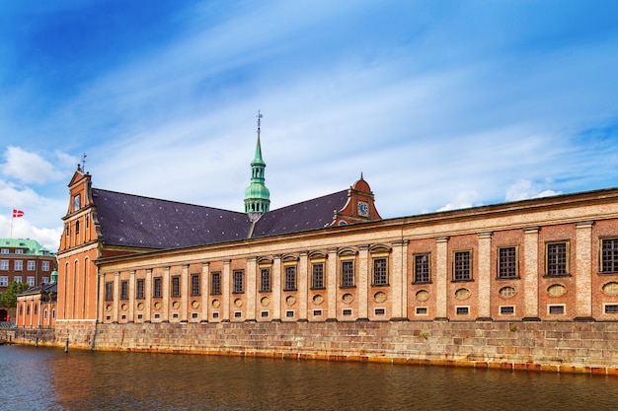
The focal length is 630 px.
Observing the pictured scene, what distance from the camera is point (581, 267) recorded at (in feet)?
112

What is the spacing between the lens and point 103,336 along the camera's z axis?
212ft

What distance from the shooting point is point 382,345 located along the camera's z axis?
136ft

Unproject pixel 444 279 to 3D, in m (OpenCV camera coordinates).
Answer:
(8.50, 4.64, 39.62)

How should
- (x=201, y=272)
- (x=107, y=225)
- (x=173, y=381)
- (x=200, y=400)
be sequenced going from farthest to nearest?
(x=107, y=225)
(x=201, y=272)
(x=173, y=381)
(x=200, y=400)

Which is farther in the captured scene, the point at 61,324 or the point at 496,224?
the point at 61,324

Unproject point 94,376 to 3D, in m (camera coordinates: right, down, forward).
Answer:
(-12.24, 9.79, 36.06)

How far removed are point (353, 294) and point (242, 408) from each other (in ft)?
69.9

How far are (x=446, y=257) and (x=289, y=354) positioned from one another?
1431 cm

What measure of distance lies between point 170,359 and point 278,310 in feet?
29.6

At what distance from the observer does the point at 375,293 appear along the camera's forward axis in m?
43.2

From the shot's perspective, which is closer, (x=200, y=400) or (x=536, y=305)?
(x=200, y=400)

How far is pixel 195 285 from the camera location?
185 feet

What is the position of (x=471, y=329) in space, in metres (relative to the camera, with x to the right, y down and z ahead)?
(9.64, 7.38, 37.56)

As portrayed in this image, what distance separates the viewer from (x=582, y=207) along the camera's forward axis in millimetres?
34156

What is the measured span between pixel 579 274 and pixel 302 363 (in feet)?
59.6

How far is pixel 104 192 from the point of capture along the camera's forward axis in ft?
249

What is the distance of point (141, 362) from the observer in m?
45.9

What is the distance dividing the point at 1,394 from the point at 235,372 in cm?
1245

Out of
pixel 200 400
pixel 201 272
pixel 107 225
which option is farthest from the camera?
pixel 107 225

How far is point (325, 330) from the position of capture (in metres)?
45.1

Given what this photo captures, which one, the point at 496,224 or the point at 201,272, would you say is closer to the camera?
the point at 496,224

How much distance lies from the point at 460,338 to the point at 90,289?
1779 inches
